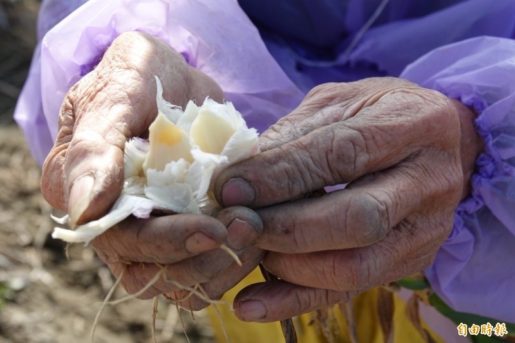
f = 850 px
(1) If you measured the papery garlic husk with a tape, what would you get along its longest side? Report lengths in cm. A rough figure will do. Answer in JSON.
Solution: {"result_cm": 9}
